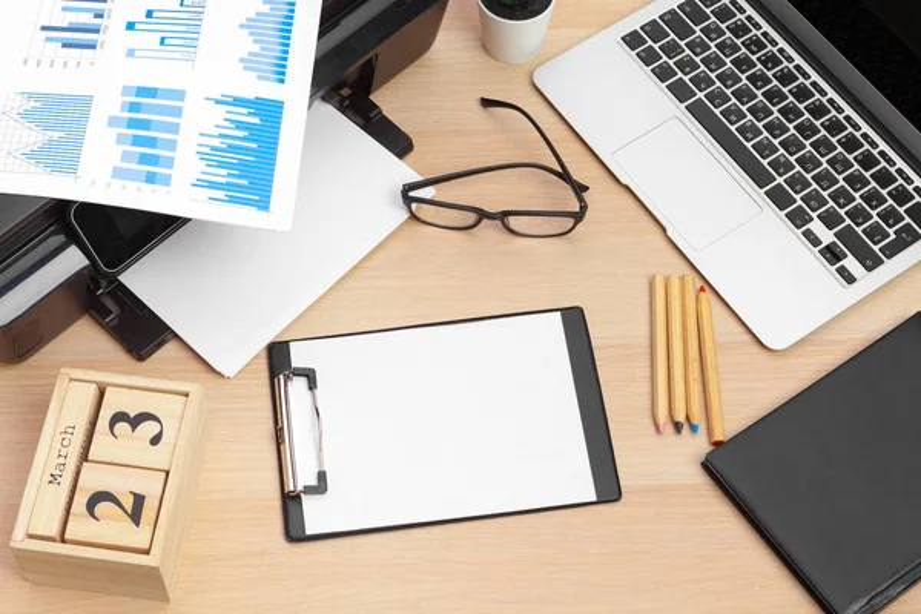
1. Checking: how far is the blank white paper at x=277, y=264 from my camera right now? Round it.
Approximately 1.4 meters.
2. Need depth of the black eyeglasses from the camera. Round it.
Approximately 1.4 meters.
3. Depth to the yellow pencil at x=659, y=355, please. Round it.
Approximately 1.4 meters.
4. I'd like the distance from the camera to the surface at x=716, y=238. Round it.
Approximately 1.4 meters.
